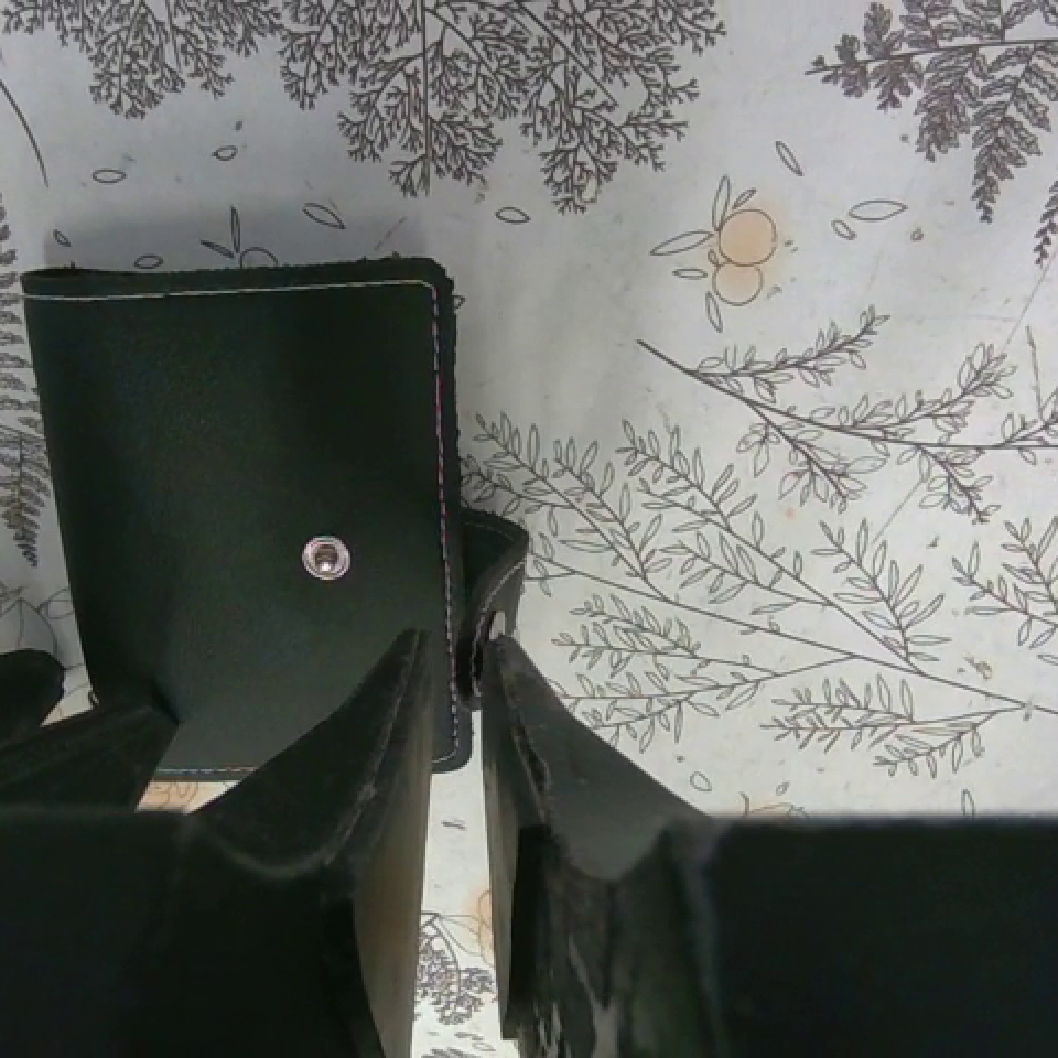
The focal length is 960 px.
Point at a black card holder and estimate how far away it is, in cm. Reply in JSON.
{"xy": [241, 386], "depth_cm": 16.2}
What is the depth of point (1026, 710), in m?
0.203
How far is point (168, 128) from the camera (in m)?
0.162
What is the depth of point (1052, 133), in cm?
15.6
